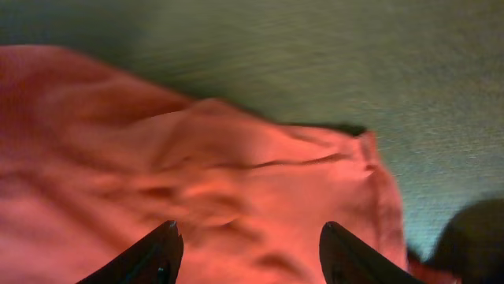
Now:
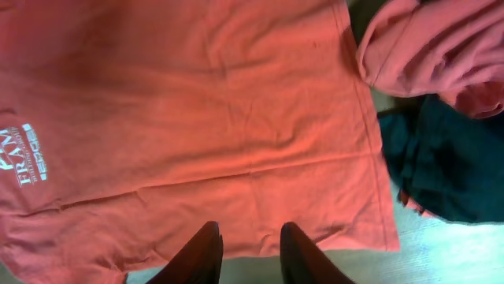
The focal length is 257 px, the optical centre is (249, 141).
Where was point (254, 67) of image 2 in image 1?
[263, 272]
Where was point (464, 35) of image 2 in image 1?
out of view
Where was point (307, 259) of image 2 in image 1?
on the gripper
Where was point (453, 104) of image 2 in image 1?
out of view
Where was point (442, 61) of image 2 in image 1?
out of view
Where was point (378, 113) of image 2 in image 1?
out of view
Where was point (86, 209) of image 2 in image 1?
out of view
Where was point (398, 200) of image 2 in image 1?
out of view
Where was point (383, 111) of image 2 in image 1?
out of view
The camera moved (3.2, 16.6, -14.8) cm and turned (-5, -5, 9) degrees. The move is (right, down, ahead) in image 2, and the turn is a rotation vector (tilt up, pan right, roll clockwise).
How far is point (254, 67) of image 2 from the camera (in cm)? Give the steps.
Match in image 1: (263, 272)
Lens distortion: small
With the camera's turn undone = (263, 272) rotated by (5, 5, -9) degrees = (303, 241)
Disparity in y = 241 - 67 = 174 px
Pixels from centre = 241 - 141 = 100 px
Depth = (focal length * move down - pixels from centre * move ahead) / disparity = (257 * 16.6 - 100 * (-14.8)) / 174 = (4266.2 - (-1480)) / 174 = 5746.2 / 174 = 33.0 cm
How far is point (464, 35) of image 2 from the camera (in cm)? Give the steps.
Match in image 1: out of view, so can't triangulate
Estimated depth ~ 24.3 cm
